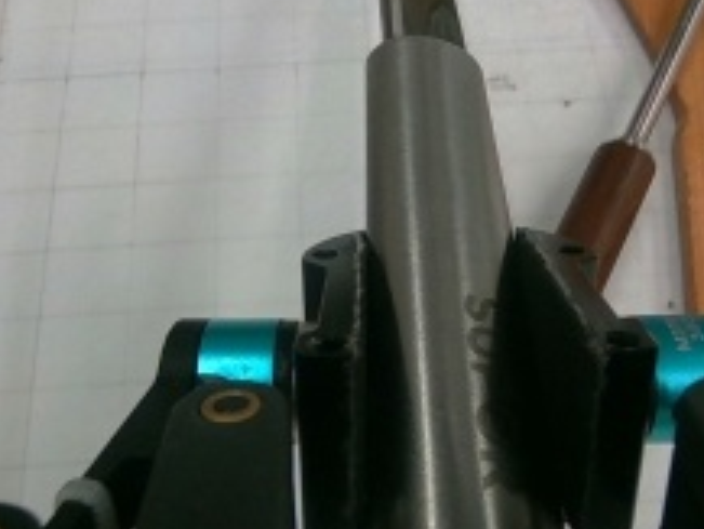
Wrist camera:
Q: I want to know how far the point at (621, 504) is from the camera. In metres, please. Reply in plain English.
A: Approximately 0.078 m.
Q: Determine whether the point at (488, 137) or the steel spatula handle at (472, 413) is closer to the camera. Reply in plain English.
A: the steel spatula handle at (472, 413)
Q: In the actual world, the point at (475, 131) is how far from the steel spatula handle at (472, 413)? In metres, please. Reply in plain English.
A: My estimate is 0.069 m.
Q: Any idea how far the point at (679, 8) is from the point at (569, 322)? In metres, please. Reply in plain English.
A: They're about 0.181 m apart.
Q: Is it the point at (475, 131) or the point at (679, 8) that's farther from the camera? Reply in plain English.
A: The point at (679, 8) is the farther one.
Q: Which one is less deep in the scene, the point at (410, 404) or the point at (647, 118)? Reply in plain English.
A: I'd say the point at (410, 404).
